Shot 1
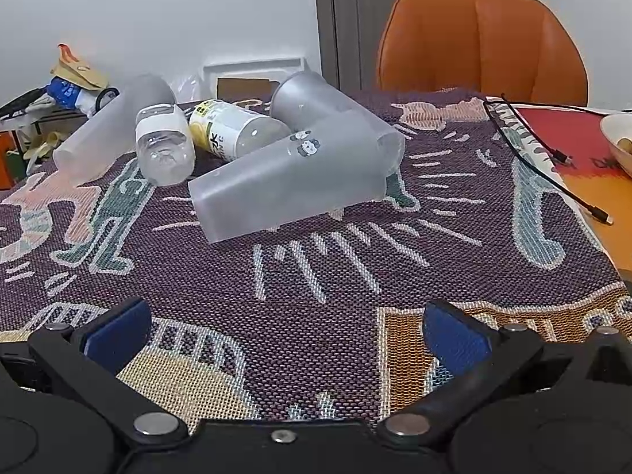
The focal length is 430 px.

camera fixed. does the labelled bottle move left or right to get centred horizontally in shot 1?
Right.
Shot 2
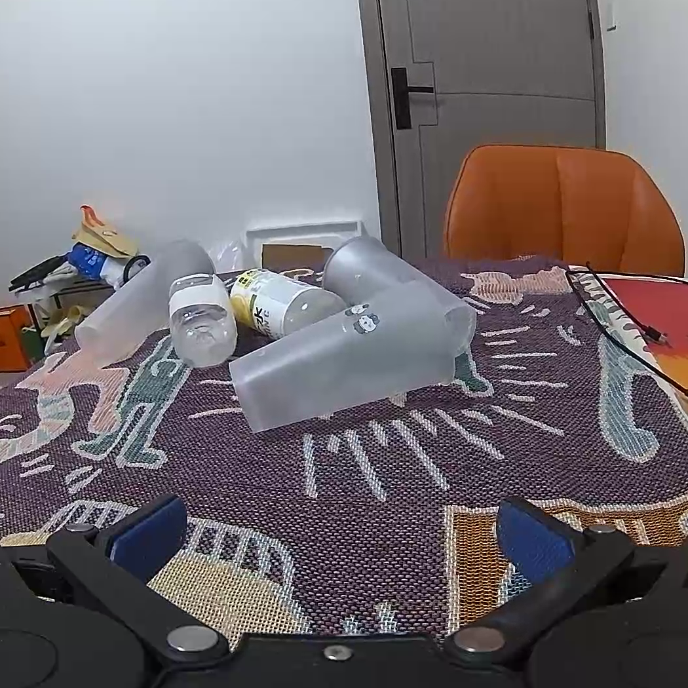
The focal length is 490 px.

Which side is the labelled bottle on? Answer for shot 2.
Left.
